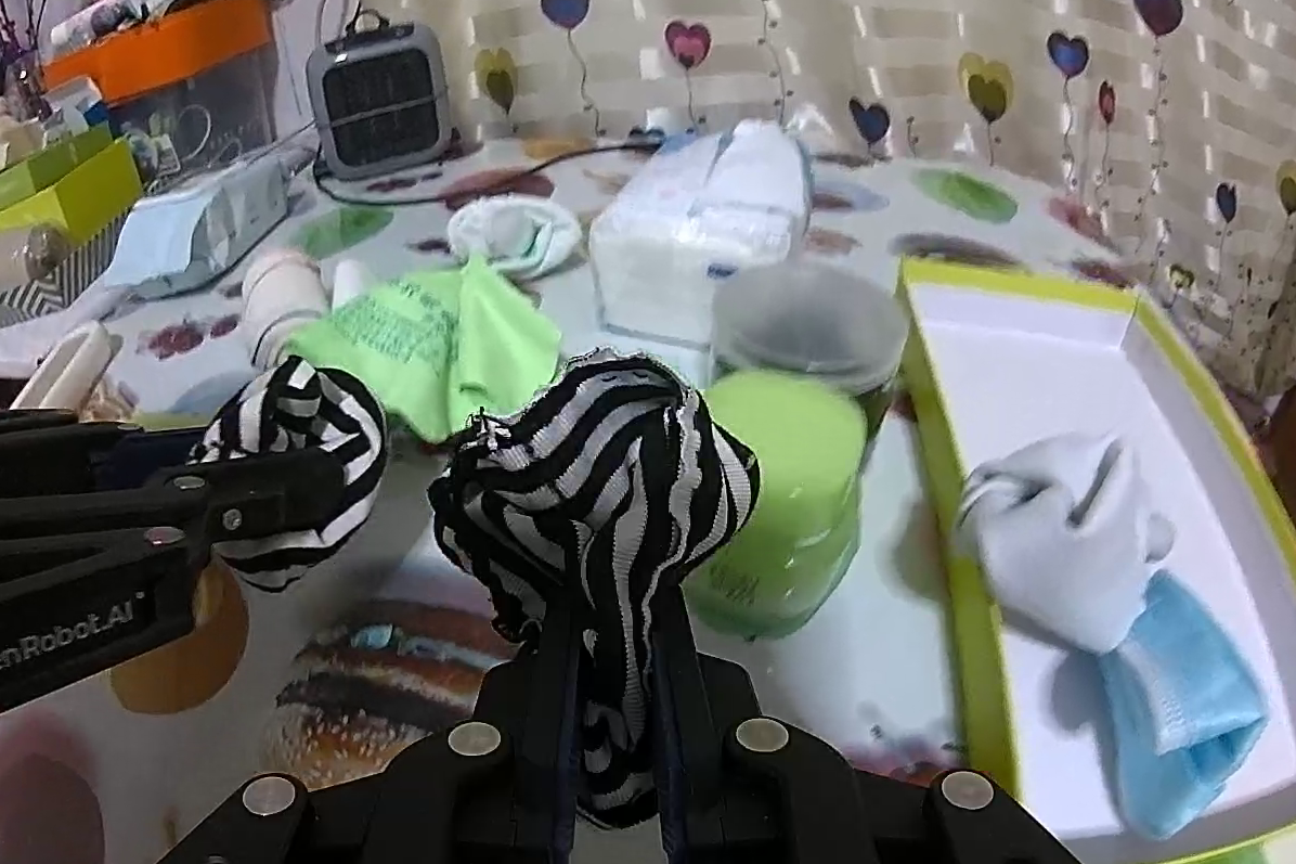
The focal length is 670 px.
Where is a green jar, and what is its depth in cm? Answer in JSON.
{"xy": [786, 505], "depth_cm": 15.8}
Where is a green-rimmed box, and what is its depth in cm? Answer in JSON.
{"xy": [959, 538], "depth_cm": 16.3}
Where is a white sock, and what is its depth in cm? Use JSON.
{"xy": [1062, 538], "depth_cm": 12.2}
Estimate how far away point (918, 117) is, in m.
0.564
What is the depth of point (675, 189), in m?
0.277
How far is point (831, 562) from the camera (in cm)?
17.4
